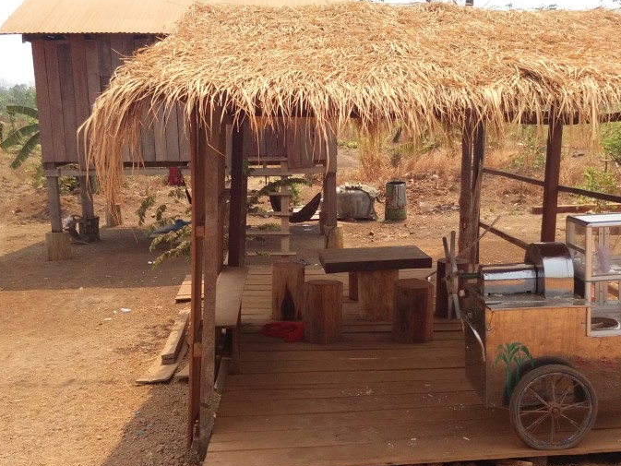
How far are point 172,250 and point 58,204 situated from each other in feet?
10.6

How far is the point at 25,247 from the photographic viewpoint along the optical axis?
12.4 m

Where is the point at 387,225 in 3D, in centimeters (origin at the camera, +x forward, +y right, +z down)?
(1346, 158, -15)

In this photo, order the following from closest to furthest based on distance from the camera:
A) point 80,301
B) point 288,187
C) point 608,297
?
point 608,297
point 80,301
point 288,187

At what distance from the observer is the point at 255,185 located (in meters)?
18.4

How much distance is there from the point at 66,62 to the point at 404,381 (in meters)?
8.02

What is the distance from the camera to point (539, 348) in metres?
3.92

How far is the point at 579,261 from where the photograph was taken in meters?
4.00

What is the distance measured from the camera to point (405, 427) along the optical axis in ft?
14.2

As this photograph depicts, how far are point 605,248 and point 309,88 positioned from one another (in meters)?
2.04

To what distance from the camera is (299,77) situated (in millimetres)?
4030

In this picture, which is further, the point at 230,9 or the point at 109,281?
the point at 109,281

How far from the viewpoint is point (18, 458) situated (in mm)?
4871

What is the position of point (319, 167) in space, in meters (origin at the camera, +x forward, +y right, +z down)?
(10.61, 0.16, -1.05)

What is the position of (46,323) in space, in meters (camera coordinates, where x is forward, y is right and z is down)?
(8.03, -3.09, 1.07)

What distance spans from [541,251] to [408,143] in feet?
3.59

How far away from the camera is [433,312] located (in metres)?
6.34

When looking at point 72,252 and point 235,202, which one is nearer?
point 235,202

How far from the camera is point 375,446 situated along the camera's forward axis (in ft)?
13.4

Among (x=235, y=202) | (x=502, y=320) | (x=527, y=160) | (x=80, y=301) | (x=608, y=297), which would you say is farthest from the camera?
(x=527, y=160)

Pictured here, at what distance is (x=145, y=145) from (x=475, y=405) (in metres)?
7.43

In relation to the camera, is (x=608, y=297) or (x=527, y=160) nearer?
(x=608, y=297)

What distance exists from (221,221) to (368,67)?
62.8 inches
